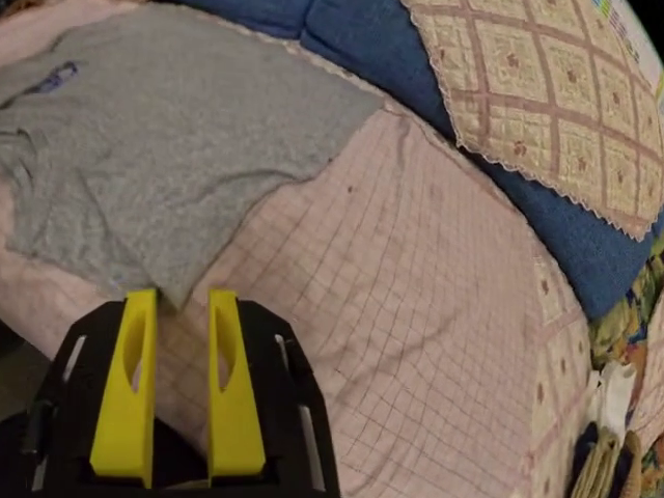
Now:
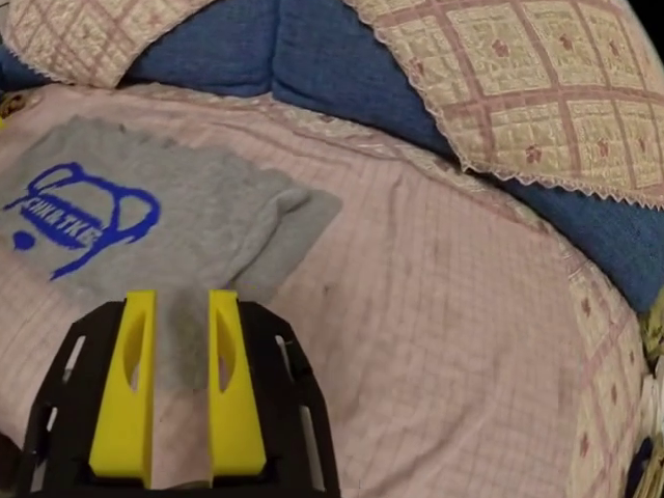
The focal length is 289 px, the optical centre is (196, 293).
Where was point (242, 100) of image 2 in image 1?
[271, 38]
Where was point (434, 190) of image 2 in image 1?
[432, 151]
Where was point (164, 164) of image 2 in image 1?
[205, 66]
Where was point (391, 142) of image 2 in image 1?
[399, 107]
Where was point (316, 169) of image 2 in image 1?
[340, 105]
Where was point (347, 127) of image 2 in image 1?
[364, 84]
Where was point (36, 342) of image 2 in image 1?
[72, 186]
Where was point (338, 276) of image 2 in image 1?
[359, 183]
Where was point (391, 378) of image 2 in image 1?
[402, 267]
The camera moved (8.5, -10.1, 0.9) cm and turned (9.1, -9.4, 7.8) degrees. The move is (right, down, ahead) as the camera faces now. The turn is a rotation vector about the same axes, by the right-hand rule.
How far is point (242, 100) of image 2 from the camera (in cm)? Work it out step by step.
Match in image 1: (271, 38)
Lens distortion: too large to triangulate
Estimated depth ≈ 56.1 cm
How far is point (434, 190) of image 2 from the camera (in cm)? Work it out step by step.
Match in image 1: (432, 151)
Lens distortion: too large to triangulate
Estimated depth ≈ 34.6 cm
